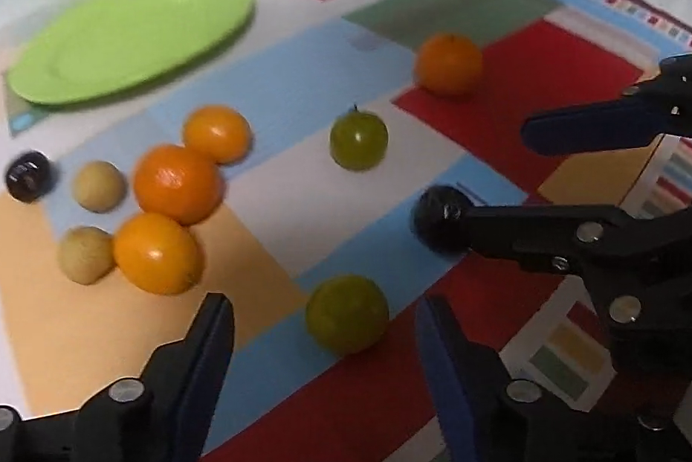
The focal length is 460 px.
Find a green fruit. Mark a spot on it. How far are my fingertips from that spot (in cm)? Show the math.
Where the fingertips would meet: pixel (323, 307), depth: about 13.1 cm
Green fruit: pixel (348, 312), depth: about 14.8 cm
Forward = object depth - fingertip depth = 14.8 - 13.1 = 1.7 cm
Right of the fingertips: about 0.8 cm
Down from the fingertips: about 0.7 cm
Distance = sqrt(forward^2 + right^2 + down^2) = sqrt(1.7^2 + 0.8^2 + 0.7^2) = 2.0 cm
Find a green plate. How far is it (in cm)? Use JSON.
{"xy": [133, 33], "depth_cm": 35.9}
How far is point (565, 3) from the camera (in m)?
0.36
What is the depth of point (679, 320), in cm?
6.4
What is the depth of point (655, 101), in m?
0.12
